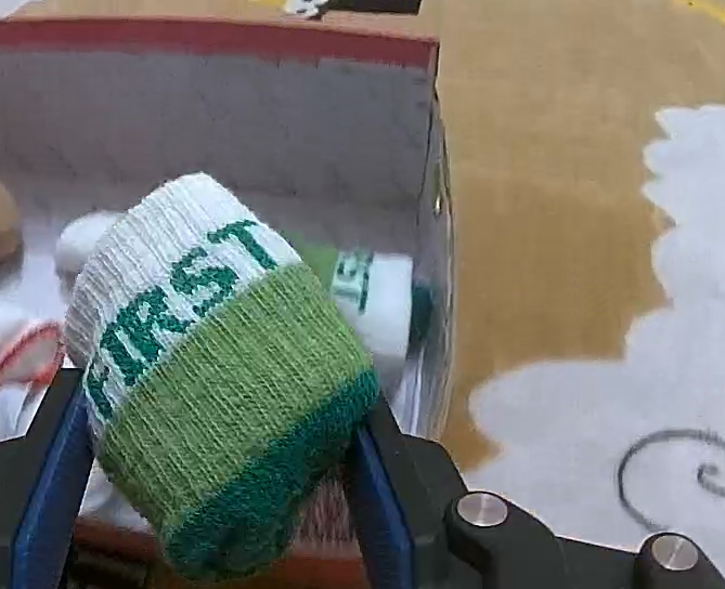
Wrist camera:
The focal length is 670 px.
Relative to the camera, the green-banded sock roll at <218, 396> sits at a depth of 9.8 cm.
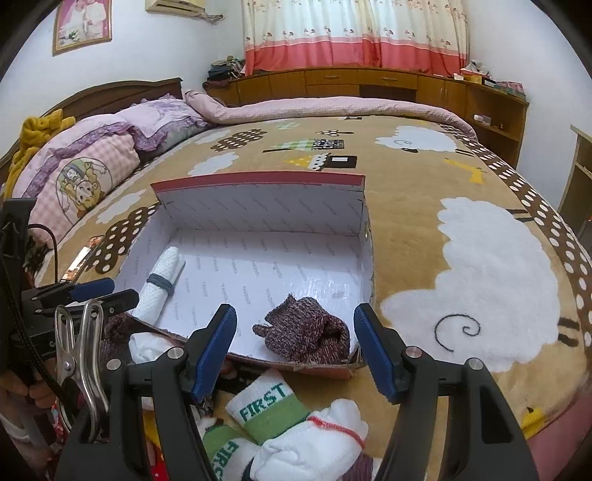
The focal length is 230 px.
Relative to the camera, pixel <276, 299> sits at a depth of 22.3 cm.
